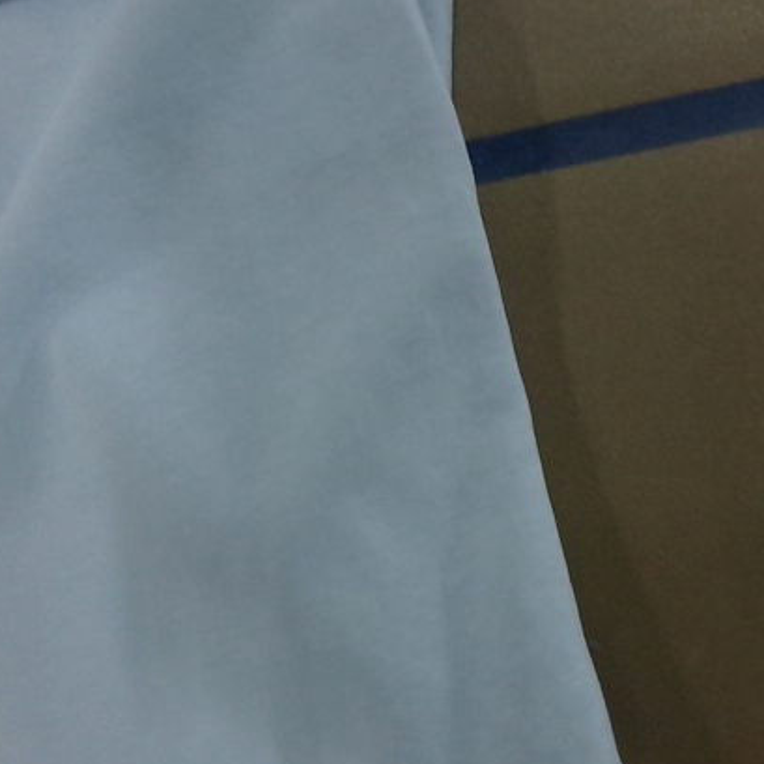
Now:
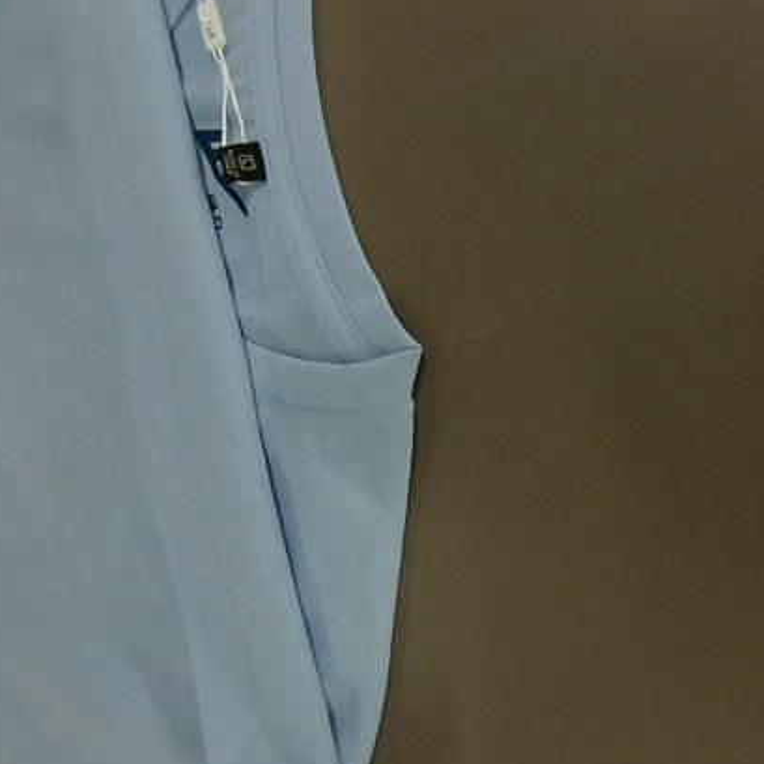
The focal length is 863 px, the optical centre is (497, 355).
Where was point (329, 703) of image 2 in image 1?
out of view
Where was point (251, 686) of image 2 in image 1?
out of view
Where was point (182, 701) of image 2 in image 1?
out of view
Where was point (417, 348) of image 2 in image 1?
out of view
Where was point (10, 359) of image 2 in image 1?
out of view
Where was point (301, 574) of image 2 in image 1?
out of view
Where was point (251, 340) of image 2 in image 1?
out of view
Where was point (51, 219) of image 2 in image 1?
out of view
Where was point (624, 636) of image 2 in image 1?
out of view
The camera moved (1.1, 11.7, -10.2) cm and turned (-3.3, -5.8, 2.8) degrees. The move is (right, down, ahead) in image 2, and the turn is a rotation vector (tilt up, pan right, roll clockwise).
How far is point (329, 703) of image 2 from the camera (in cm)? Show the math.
Same point in image 1: out of view, so can't triangulate
Depth by eye ≈ 29.5 cm
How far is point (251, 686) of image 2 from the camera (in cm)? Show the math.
Same point in image 1: out of view, so can't triangulate
Depth by eye ≈ 30.2 cm
